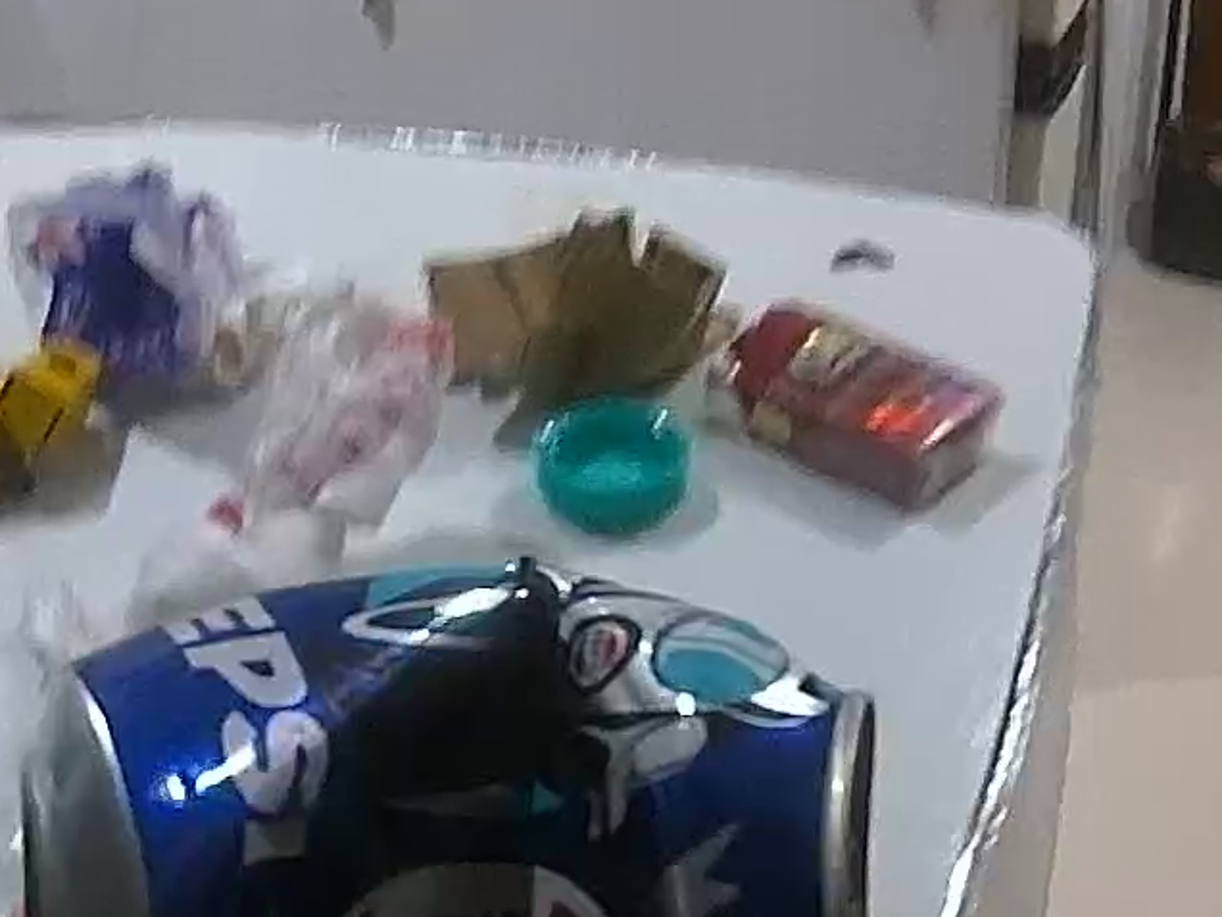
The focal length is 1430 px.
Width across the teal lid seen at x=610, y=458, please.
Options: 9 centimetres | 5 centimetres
5 centimetres

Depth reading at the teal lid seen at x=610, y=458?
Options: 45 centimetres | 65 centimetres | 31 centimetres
45 centimetres

